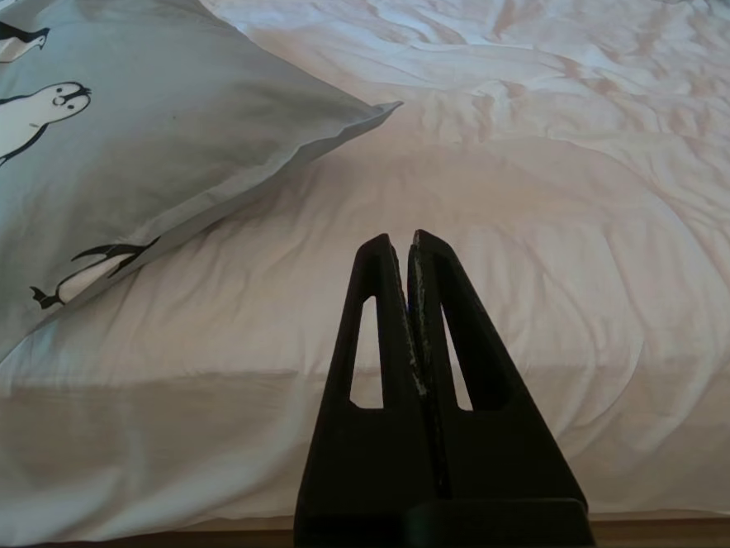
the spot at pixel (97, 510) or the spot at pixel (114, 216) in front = spot at pixel (114, 216)
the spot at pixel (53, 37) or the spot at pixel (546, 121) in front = spot at pixel (53, 37)
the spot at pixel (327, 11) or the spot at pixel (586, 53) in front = spot at pixel (586, 53)
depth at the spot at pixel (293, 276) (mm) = 479
